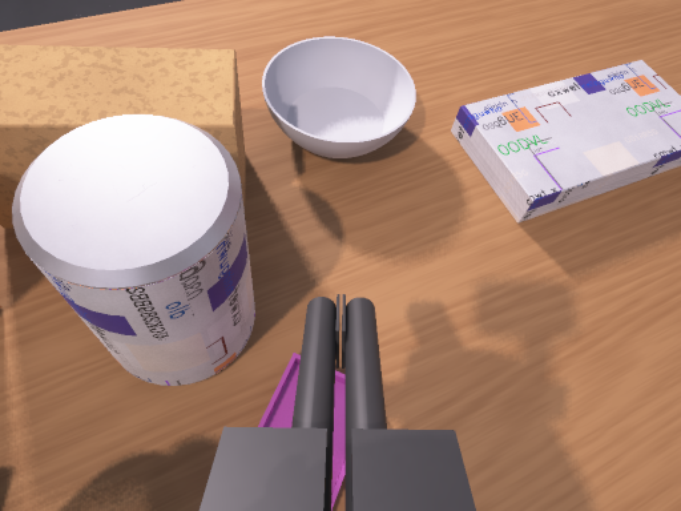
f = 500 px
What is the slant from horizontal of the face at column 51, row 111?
About 0 deg
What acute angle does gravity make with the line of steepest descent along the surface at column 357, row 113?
About 90 deg
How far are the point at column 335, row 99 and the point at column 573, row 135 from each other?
About 16.2cm
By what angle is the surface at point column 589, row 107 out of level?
About 0 deg
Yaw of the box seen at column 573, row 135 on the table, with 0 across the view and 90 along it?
About 24 deg
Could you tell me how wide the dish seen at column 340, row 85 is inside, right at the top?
About 9.4cm
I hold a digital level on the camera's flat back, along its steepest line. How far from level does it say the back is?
About 32 deg
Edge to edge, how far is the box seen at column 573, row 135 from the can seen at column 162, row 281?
About 17.1cm
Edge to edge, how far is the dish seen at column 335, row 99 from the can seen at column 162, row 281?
About 8.2cm
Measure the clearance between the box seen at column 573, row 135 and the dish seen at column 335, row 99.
About 3.5cm
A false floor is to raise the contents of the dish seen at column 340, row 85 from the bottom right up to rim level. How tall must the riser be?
About 2.9cm
